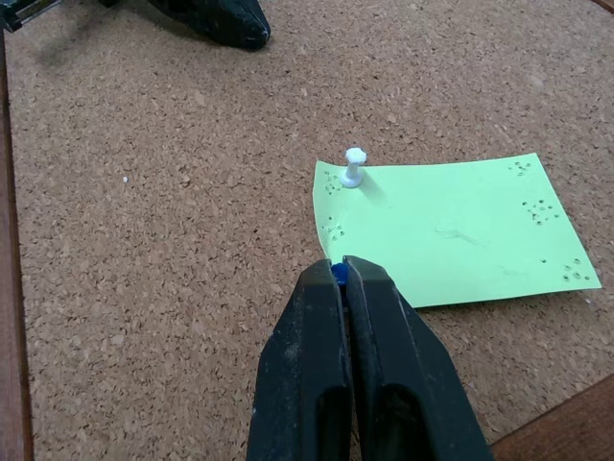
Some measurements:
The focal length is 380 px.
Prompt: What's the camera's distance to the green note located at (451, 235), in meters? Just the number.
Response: 0.116

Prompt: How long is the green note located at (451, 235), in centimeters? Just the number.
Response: 7.9

